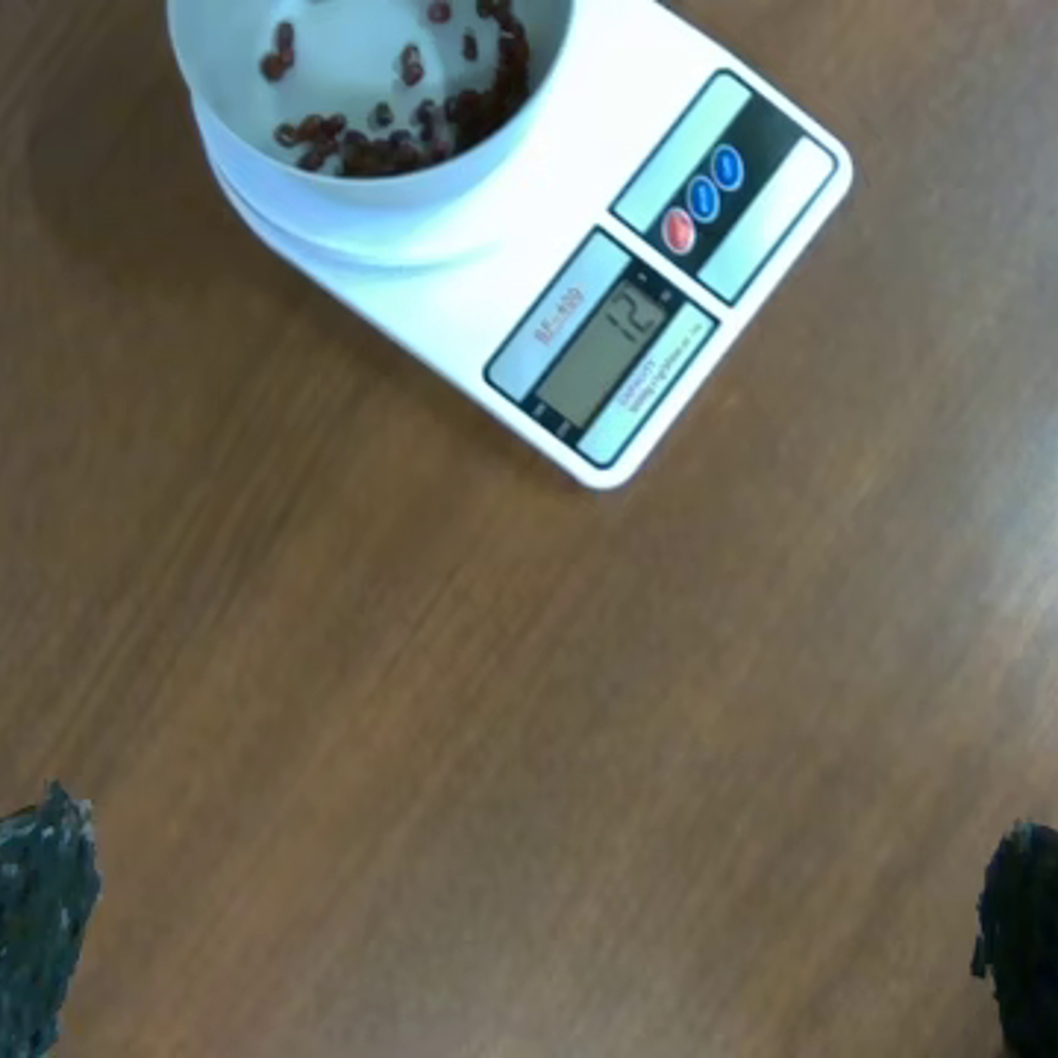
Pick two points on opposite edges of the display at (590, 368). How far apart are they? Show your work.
Real size ~ 5.1 cm
Edge pixels: (559, 410), (646, 295)
Apparent size = sqrt((646 - 559)**2 + (410 - 295)**2) = 144 px
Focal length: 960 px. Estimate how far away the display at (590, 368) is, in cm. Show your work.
Distance from the camera = focal length * real size / apparent size = 960 * 5.1 / 144 = 34.0 cm
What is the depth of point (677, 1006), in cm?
32.7
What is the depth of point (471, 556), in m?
0.34
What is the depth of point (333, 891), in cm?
33.3
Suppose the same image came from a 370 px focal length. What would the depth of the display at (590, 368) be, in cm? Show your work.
Distance from the camera = focal length * real size / apparent size = 370 * 5.1 / 144 = 13.1 cm
